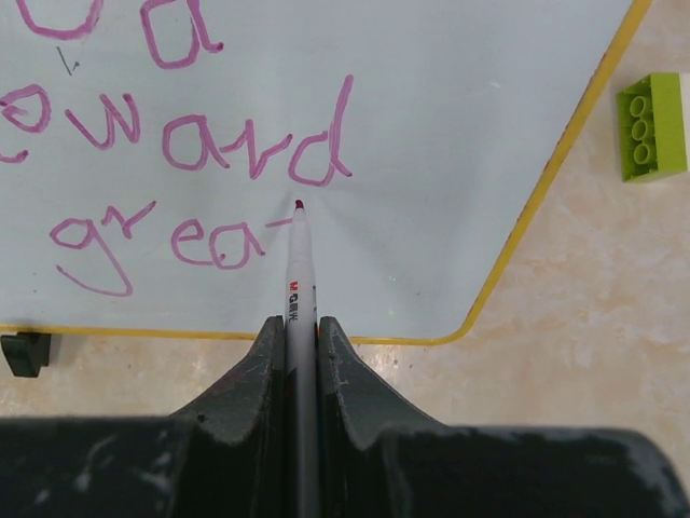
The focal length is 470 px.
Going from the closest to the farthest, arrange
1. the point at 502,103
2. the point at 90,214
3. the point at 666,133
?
the point at 502,103
the point at 90,214
the point at 666,133

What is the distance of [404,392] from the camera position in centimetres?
29.7

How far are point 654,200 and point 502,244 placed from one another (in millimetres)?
179

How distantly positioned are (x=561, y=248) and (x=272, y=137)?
22.7cm

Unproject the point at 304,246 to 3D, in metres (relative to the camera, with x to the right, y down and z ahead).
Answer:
(-0.015, -0.004, 0.166)

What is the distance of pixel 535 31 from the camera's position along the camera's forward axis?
154 millimetres

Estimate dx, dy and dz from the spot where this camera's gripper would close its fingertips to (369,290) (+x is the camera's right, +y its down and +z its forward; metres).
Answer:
(0.024, -0.005, 0.095)

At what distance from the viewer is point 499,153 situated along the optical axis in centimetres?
18.7

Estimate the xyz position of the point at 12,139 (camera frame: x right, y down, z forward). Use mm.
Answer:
(-126, -45, 168)

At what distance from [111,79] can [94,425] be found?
0.16 metres

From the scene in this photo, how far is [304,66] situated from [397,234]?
8.8cm

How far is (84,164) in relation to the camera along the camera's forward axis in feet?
0.58

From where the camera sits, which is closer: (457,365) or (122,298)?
(122,298)

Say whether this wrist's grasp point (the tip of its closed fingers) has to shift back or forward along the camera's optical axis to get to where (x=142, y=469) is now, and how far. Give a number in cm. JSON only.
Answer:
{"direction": "back", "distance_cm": 11.8}

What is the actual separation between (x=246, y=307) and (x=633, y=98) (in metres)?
0.29

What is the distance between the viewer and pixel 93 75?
0.503 ft

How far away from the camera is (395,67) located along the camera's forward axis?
0.16 m

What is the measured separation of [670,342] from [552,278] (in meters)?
0.09

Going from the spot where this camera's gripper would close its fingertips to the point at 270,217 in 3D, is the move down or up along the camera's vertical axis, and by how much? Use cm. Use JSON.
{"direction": "up", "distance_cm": 4.0}

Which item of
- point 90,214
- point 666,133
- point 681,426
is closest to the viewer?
point 90,214

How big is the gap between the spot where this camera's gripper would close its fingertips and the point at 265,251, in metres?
0.08

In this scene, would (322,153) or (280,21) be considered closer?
(280,21)

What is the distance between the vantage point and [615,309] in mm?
321

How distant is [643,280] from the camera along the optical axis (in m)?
0.33

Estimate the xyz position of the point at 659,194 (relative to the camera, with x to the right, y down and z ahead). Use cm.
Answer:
(21.7, -4.4, 33.2)

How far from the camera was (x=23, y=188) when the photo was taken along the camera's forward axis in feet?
0.60

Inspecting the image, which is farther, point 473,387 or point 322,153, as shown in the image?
point 473,387
